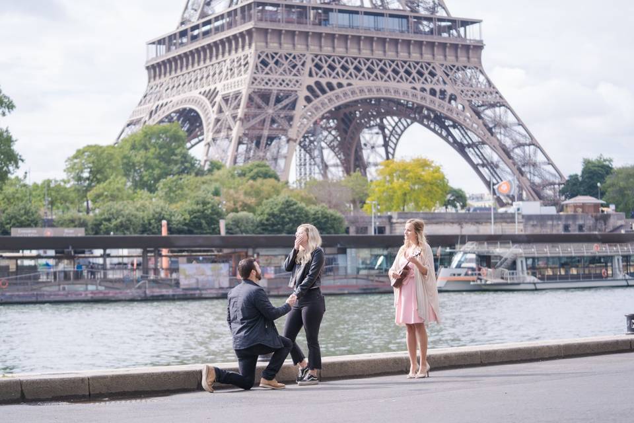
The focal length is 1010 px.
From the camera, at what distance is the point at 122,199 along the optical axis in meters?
70.3

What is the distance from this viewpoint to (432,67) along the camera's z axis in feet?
239

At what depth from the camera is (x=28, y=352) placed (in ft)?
82.4

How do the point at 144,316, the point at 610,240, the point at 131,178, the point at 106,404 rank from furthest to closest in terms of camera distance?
1. the point at 131,178
2. the point at 610,240
3. the point at 144,316
4. the point at 106,404

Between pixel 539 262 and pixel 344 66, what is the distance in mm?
22243

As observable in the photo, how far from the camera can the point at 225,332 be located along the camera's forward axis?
97.6ft

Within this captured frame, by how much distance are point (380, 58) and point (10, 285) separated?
33344 millimetres

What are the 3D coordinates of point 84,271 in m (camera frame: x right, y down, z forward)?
(-11.94, 3.10, 51.66)

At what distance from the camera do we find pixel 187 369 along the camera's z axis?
10.6 meters

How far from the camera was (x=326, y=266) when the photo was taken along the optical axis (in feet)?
186

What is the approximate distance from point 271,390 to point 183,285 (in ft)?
131

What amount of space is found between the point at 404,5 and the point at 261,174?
1635 cm

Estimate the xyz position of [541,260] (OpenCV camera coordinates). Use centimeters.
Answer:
(1263, 276, 5653)

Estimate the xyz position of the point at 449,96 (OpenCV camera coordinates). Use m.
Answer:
(9.58, -8.33, 72.81)

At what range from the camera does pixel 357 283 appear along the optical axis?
175 feet

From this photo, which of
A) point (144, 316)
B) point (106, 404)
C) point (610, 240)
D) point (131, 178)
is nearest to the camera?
point (106, 404)

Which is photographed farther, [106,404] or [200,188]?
[200,188]

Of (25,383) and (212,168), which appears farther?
(212,168)

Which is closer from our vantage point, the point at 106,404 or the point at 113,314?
the point at 106,404

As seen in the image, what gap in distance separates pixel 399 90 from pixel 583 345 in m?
58.8

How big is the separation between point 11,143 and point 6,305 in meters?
9.17

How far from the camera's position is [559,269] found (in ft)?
185

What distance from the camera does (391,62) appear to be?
7206 cm
